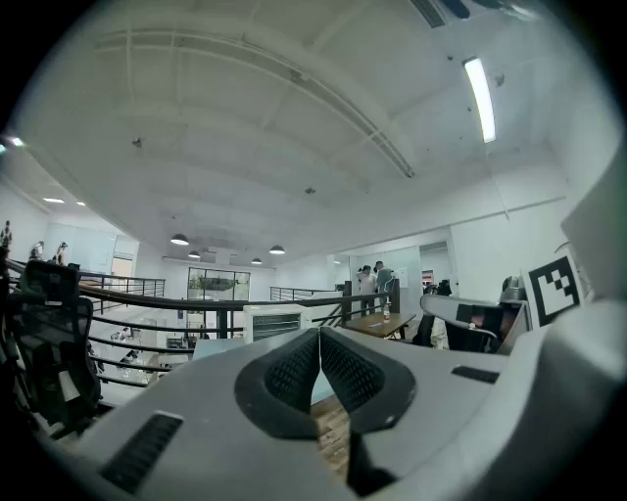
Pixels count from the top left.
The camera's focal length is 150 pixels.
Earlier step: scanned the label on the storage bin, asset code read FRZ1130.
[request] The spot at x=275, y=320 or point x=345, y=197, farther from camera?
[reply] point x=345, y=197
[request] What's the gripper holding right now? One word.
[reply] Nothing
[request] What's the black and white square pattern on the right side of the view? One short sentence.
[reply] It's a printed fiducial marker, like an ArUco or AprilTag.
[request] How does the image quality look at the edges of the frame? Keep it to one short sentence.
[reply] The fisheye lens leaves dark vignetting in the corners and bends straight lines.
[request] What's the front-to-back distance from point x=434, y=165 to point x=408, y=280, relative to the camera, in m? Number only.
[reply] 2.0
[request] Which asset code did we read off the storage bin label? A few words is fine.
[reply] Asset code FRZ1130
